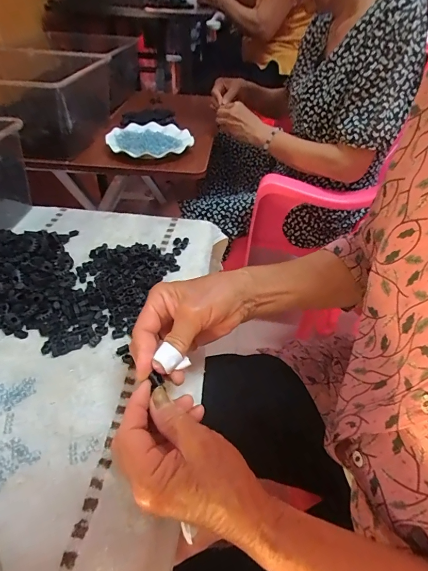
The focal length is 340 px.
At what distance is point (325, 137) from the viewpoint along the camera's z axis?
74.5cm

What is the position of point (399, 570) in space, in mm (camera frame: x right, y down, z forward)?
(132, 203, 243)

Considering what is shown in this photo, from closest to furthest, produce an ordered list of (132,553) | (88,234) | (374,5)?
(132,553), (88,234), (374,5)

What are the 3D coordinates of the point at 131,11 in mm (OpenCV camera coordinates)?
(-243, -807, 1007)

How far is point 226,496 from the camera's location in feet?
0.751

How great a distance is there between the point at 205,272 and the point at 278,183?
1.193 feet

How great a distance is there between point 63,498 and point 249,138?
769mm

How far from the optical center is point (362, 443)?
0.963 feet

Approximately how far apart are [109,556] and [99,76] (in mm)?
992

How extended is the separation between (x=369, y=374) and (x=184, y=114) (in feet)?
2.949

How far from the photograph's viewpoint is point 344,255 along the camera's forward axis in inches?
15.59

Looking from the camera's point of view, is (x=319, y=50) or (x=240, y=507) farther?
(x=319, y=50)

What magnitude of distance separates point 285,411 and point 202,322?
237 mm

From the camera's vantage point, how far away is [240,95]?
883 millimetres

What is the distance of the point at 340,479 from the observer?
1.403 feet

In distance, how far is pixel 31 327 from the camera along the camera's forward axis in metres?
0.406

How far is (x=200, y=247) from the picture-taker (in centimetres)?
54.7

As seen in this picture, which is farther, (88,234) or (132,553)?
(88,234)

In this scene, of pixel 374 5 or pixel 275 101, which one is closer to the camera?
pixel 374 5

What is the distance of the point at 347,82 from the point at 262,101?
0.963 ft

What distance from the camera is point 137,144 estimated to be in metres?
0.711

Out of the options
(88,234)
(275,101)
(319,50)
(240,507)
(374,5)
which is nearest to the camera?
(240,507)

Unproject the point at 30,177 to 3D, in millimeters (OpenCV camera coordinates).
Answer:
(-406, -239, 756)
